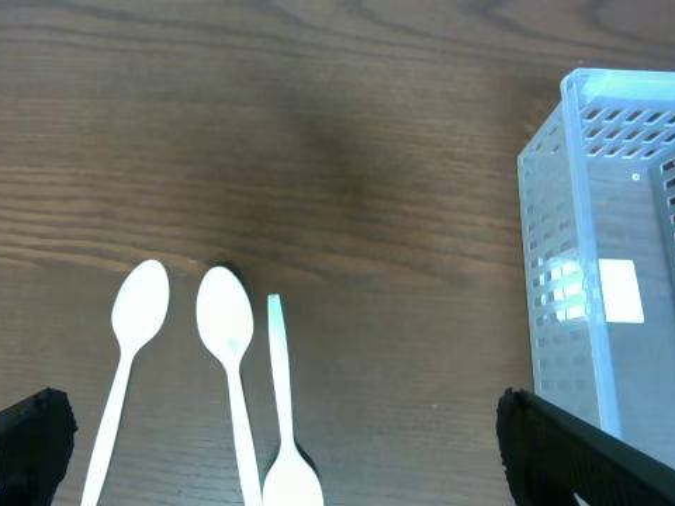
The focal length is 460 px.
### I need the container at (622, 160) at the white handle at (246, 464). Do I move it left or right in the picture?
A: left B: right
A

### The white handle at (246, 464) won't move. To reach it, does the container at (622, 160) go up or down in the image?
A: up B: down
B

